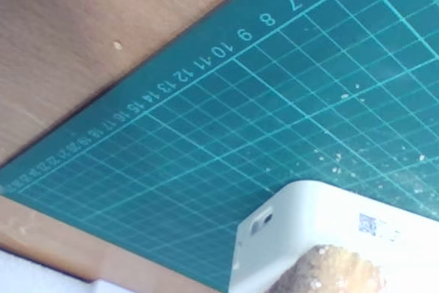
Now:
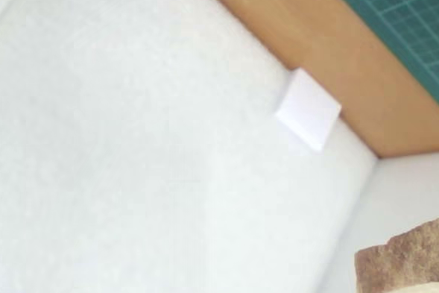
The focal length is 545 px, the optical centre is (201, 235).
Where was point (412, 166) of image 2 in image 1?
out of view
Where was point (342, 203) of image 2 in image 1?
out of view
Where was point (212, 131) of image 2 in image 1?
out of view
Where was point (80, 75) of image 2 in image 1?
out of view
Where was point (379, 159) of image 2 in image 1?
out of view
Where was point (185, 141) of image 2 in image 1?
out of view
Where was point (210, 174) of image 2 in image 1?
out of view
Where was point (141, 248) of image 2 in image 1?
out of view
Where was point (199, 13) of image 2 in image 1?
out of view
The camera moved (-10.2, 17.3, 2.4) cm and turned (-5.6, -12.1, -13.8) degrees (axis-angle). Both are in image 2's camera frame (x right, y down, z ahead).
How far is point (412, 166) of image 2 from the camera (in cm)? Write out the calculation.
Match in image 1: out of view, so can't triangulate
Depth ~ 66.7 cm
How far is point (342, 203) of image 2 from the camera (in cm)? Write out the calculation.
Match in image 1: out of view, so can't triangulate
Depth ~ 68.3 cm
